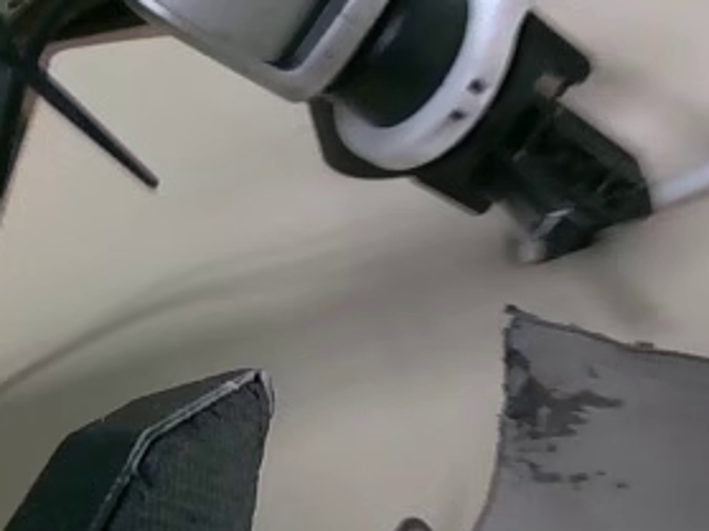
From this vantage point, how far off is the spot at <578, 288>? I need it in meters. Answer: 0.315
What's the z-distance of the spot at <67, 496> from the camera? I need it in meters. Answer: 0.072
The spot at <257, 34> — depth? I need it in meters. Answer: 0.256
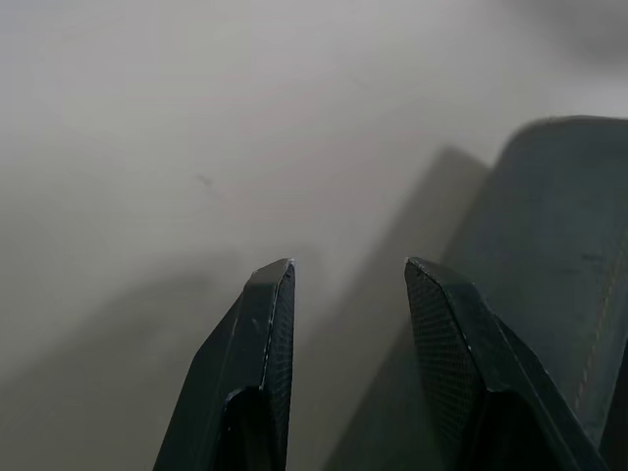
From this vantage point, how far off is the spot at <459, 330>? I need it in meters. Answer: 0.067
What's the z-distance of the spot at <470, 391> from the camera? I need it in meters. Answer: 0.062
The spot at <362, 224> — depth? I need it in meters. Answer: 0.145
